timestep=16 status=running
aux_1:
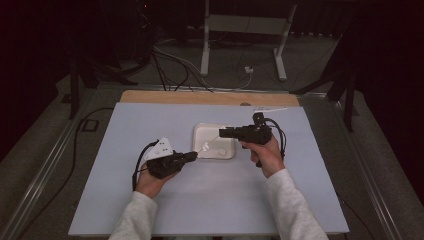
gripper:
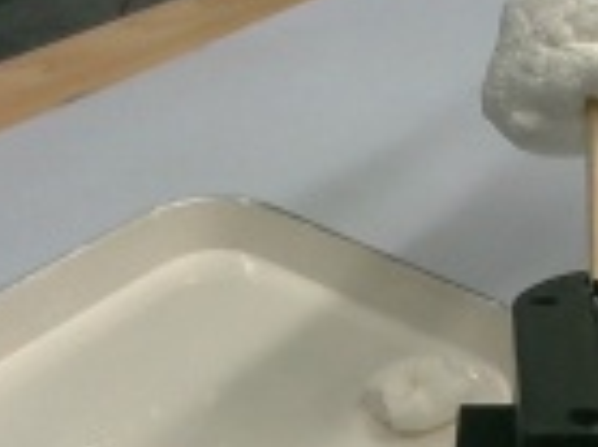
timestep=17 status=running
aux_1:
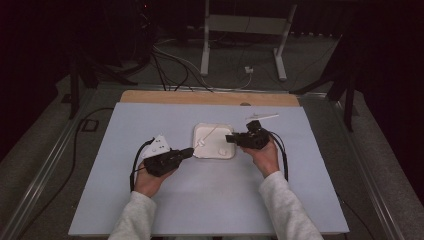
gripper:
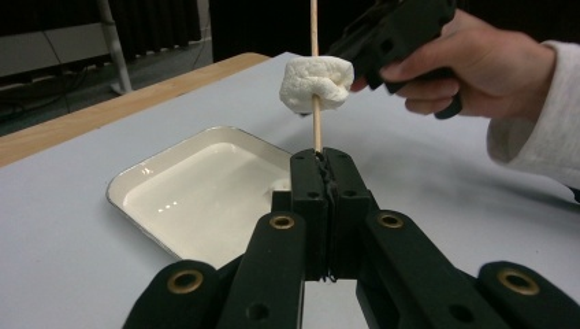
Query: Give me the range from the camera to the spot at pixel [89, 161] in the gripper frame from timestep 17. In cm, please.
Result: 30.2 cm
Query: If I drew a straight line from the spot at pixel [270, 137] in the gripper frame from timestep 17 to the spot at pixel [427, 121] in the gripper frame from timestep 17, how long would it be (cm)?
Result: 23.6 cm
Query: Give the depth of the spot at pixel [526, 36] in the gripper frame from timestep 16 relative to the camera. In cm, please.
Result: 17.1 cm
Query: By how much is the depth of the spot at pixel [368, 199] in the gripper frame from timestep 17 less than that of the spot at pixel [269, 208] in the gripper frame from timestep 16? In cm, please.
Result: 25.6 cm
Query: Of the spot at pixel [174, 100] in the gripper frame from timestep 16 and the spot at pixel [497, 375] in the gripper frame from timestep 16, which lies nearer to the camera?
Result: the spot at pixel [497, 375] in the gripper frame from timestep 16
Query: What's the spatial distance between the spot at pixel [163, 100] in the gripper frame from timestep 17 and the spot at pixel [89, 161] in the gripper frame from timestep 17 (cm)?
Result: 17.8 cm
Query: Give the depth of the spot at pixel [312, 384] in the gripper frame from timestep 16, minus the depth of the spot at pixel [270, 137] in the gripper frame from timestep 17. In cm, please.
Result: -7.9 cm
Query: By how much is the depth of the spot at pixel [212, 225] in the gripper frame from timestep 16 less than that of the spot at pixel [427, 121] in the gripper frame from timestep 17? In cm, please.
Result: 8.8 cm
